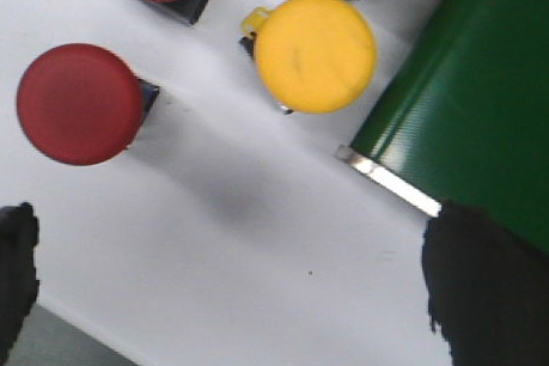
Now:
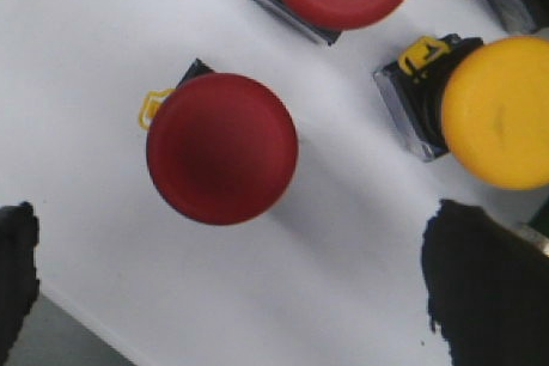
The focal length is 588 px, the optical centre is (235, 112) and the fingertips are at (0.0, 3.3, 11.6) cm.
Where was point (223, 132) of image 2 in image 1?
[75, 88]
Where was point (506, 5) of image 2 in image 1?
out of view
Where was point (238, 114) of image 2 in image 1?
[85, 72]
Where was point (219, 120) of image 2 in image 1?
[71, 79]
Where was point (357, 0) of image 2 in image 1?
out of view
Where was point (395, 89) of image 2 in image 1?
[247, 53]
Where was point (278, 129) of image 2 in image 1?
[119, 80]
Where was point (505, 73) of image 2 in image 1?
[296, 22]
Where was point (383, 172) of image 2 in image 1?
[258, 129]
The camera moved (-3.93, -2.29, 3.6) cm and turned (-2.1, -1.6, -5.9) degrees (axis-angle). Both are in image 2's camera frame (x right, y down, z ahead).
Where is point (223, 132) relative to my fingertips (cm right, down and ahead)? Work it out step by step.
Same point in image 1: (75, 88)
Lens distortion: small
Corrected for the turn = (75, 88) rotated by (2.1, 1.6, 5.9) degrees = (96, 51)
Disparity in x = 96 - 223 = -127 px
Pixels from centre = 96 - 235 = -139 px
Depth = (focal length * move right - pixels from centre * move ahead) / disparity = (588 * (-3.93) - (-139) * 3.6) / (-127) = (-2310.84 - (-500.4)) / (-127) = -1810.44 / (-127) = 14.3 cm
Right of the camera = (x - centre x) * depth / focal length = (223 - 235) * 14.3 / 588 = -0.3 cm
Down from the camera = (y - centre y) * depth / focal length = (132 - 112) * 14.3 / 588 = 0.5 cm
Offset = (right, down, depth) - fingertips = (-0.3, 0.5, 14.3) - (0.0, 3.3, 11.6) = (-0.3, -2.8, 2.7) cm
Between the fingers? no
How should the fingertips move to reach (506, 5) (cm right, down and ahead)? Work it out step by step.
Same point in image 1: out of view, so can't triangulate
Depth by eye: about 20.8 cm
Right of the camera = (x - centre x) * depth / focal length = (506 - 235) * 20.8 / 588 = 9.6 cm
Down from the camera = (y - centre y) * depth / focal length = (5 - 112) * 20.8 / 588 = -3.8 cm
Offset = (right, down, depth) - fingertips = (9.6, -3.8, 20.8) - (0.0, 3.3, 11.6) = (9.6, -7.1, 9.2) cm
Between the fingers? no
